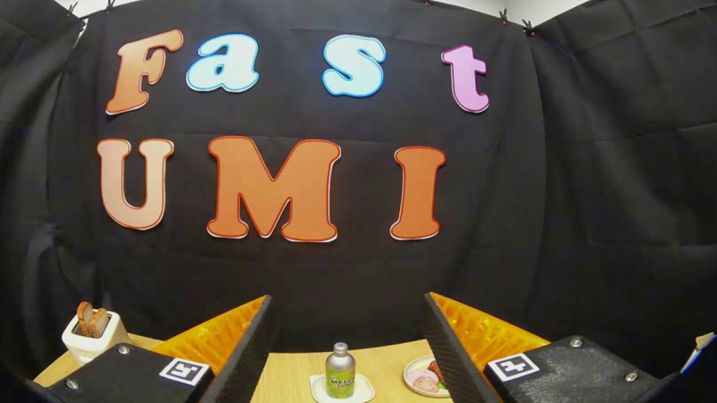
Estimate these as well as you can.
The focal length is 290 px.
**Question:** Can you tell how far the surface at (473, 53) is from the camera? (Unit: meters)
**Answer:** 0.881

**Question:** Find the real distance, not the image one, between the surface at (567, 198) and the surface at (144, 202). (Unit: meters)
**Answer:** 1.335

**Question:** What's the depth of the surface at (144, 202) in this frame? (Unit: meters)
**Answer:** 0.681

**Question:** Is the distance from the camera to the surface at (566, 59) smaller than the distance from the camera to the surface at (116, 62)? Write 1 for yes and 0 for no.
**Answer:** 0

**Question:** At what distance from the camera does the surface at (567, 198) appear? (Unit: meters)
**Answer:** 0.823

